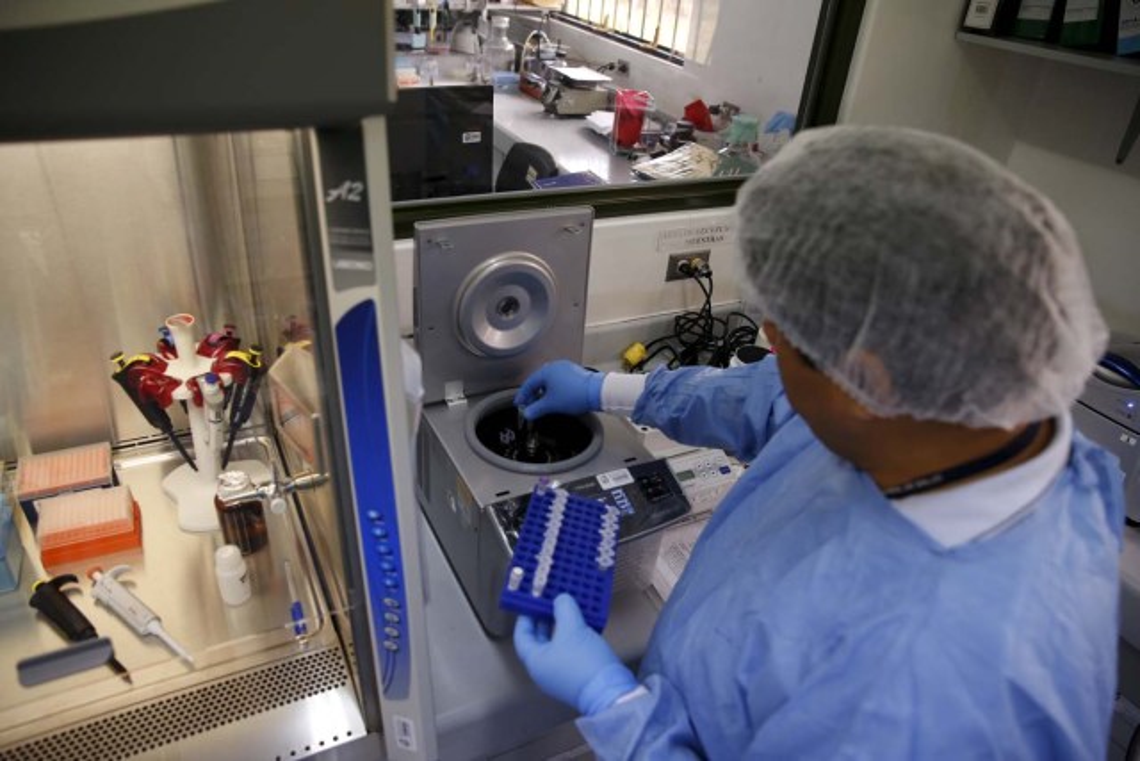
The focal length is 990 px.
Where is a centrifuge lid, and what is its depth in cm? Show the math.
Position in the image: (499, 298)
Edges: (424, 401), (581, 207)
Span in the image = sqrt((581 - 424)**2 + (401 - 207)**2) = 250 px
Actual span ~ 37.1 cm
Distance from the camera = focal length * actual span / span in the image = 990 * 37.1 / 250 = 146.9 cm
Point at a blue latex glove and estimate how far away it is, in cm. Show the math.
Position in the image: (572, 660)
Edges: (521, 615), (615, 699)
Span in the image = sqrt((615 - 521)**2 + (699 - 615)**2) = 126 px
Actual span ~ 14.8 cm
Distance from the camera = focal length * actual span / span in the image = 990 * 14.8 / 126 = 116.3 cm
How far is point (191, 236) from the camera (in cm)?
146.9
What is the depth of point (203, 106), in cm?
74.4
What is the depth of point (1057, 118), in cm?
216.5
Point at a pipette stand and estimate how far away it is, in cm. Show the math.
Position in the image: (202, 439)
Edges: (184, 314), (209, 530)
Span in the image = sqrt((209 - 184)**2 + (530 - 314)**2) = 217 px
Actual span ~ 30.5 cm
Distance from the camera = focal length * actual span / span in the image = 990 * 30.5 / 217 = 139.1 cm
